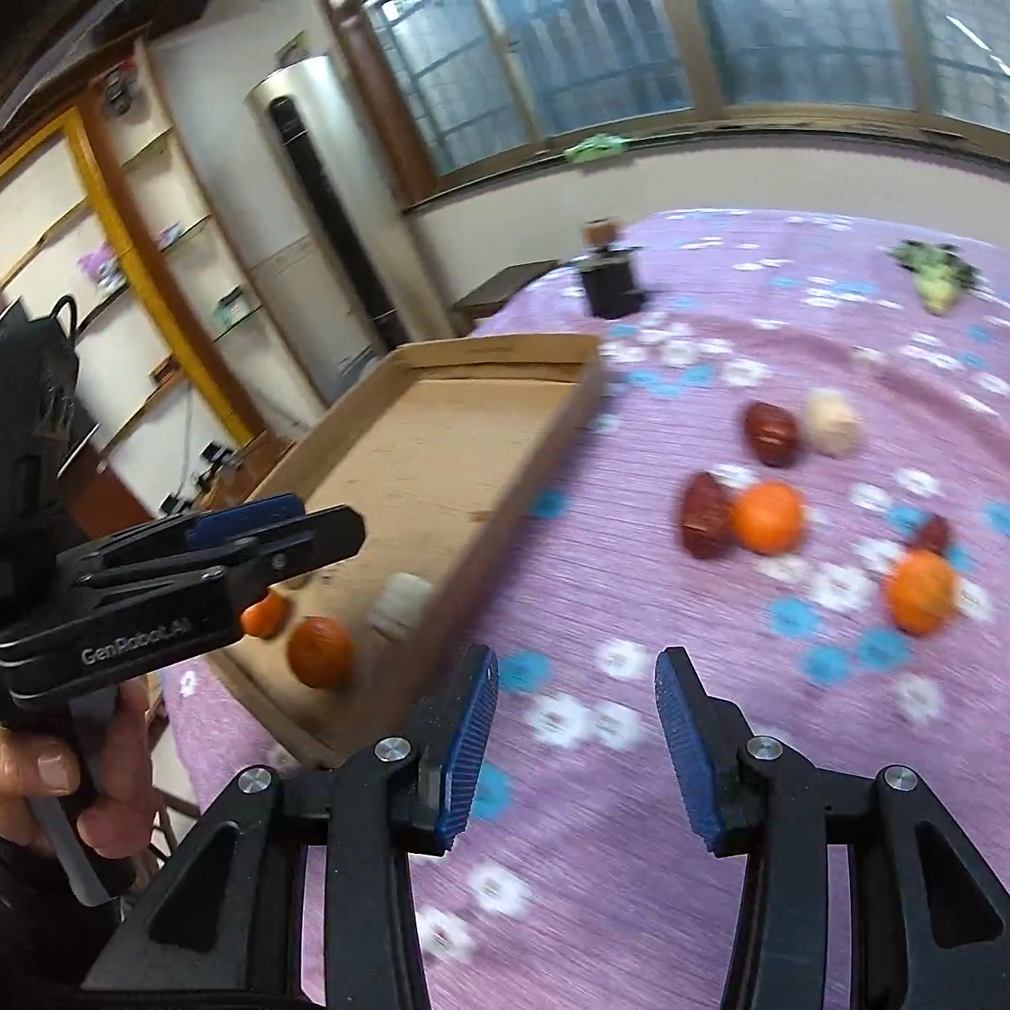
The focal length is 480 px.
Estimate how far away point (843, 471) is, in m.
0.220
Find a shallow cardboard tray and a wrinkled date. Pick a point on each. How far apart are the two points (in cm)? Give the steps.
Shallow cardboard tray: at (444, 447), depth ~ 32.6 cm
Wrinkled date: at (707, 503), depth ~ 20.6 cm
Offset across the image ~ 15.8 cm
Depth offset = 32.6 - 20.6 = 12.0 cm
Distance = sqrt(offset across the image**2 + depth offset**2) = sqrt(15.8**2 + 12.0**2) = 19.8 cm
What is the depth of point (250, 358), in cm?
158.4
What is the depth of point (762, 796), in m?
0.065
